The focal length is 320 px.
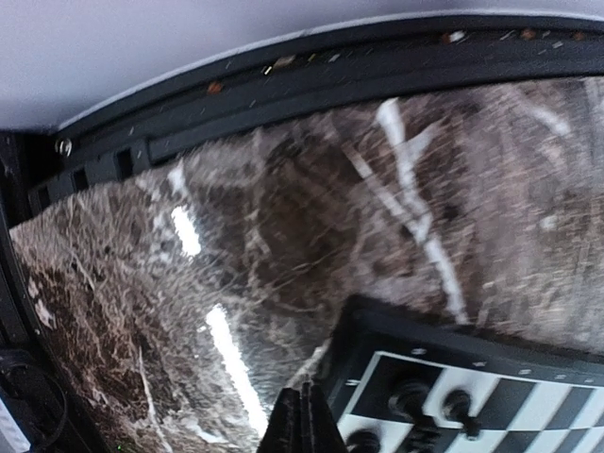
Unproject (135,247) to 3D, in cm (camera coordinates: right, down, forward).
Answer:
(-6.6, 0.8, 12.5)

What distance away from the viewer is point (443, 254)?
122mm

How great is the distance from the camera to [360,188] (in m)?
0.12

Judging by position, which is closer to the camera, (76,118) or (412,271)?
(412,271)

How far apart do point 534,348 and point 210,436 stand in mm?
177

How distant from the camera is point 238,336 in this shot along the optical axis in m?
0.13

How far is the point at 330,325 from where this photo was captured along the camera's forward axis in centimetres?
12.8

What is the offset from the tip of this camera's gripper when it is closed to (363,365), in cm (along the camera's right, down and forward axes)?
(2.4, -0.2, 2.0)

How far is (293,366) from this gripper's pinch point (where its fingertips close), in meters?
0.04

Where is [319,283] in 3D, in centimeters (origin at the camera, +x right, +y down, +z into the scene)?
(1.0, 2.2, 12.5)

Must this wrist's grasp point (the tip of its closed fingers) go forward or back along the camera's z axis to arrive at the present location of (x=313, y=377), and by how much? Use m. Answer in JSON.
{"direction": "forward", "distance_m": 0.040}

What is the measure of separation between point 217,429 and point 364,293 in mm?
103

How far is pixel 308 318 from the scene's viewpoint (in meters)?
0.13

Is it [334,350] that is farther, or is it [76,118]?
[76,118]

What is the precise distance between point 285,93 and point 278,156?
33mm

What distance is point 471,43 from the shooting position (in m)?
0.11

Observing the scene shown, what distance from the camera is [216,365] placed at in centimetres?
13.3

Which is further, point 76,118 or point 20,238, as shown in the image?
point 76,118

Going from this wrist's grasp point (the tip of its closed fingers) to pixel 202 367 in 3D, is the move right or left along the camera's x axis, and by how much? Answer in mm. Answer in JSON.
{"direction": "left", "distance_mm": 44}

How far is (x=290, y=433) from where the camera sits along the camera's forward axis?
0.07 m

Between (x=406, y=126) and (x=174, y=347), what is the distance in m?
0.14

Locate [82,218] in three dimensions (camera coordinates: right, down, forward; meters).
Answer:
(-0.094, -0.004, 0.123)

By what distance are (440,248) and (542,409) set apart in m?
0.12

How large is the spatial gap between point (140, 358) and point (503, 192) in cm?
18.0

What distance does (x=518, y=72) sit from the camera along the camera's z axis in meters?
0.11
